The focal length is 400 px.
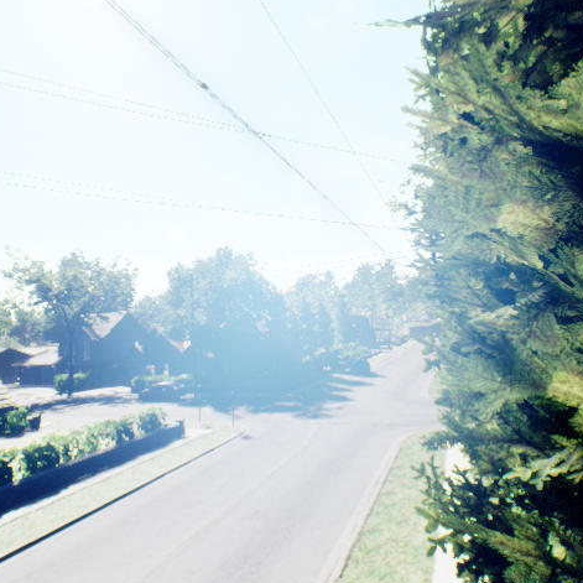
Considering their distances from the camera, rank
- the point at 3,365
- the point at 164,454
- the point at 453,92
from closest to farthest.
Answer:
the point at 453,92, the point at 164,454, the point at 3,365

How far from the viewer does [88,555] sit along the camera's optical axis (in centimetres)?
1124

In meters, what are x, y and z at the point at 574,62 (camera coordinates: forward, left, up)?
(2.15, -1.52, 1.25)

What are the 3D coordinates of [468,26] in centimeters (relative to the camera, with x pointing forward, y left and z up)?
(250, -114, 173)

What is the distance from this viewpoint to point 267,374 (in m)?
40.4

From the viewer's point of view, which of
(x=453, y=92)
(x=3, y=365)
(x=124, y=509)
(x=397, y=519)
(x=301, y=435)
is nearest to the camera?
(x=453, y=92)

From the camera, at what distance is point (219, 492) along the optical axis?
1526 cm

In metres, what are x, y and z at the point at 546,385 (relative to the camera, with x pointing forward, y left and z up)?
(1.47, -0.86, -0.31)

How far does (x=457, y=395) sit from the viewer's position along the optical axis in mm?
2300

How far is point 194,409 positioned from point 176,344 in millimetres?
24654

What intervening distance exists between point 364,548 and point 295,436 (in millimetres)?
11945

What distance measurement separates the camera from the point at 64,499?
15.0 m

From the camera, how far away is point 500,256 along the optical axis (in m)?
1.43

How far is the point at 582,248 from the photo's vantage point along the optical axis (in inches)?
60.7

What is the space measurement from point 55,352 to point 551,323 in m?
82.4

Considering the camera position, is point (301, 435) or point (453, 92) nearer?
point (453, 92)

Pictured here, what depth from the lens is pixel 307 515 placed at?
515 inches

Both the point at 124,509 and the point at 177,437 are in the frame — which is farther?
the point at 177,437

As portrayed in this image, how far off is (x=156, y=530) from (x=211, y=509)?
1912 millimetres

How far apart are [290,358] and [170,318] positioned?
13377mm

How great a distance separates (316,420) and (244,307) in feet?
67.3

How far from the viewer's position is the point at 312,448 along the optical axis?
2012 cm

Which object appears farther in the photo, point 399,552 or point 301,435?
point 301,435
